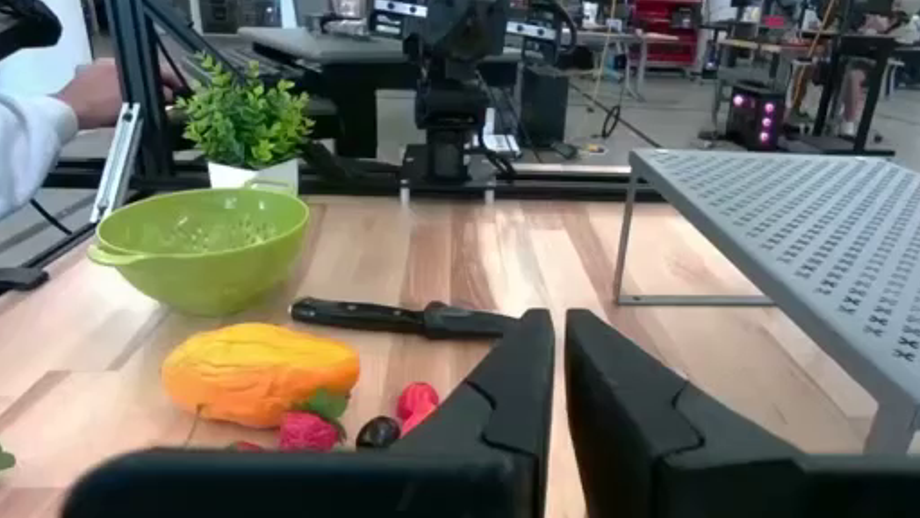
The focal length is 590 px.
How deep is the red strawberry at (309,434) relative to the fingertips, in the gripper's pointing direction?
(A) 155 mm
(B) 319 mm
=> A
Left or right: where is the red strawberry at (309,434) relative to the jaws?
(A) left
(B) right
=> A
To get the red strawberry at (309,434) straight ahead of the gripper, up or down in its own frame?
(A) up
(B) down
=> B
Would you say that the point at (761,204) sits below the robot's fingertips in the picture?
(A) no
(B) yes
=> A
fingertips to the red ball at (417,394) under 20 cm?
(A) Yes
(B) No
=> B
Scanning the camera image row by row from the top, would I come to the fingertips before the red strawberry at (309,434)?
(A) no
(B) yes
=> B
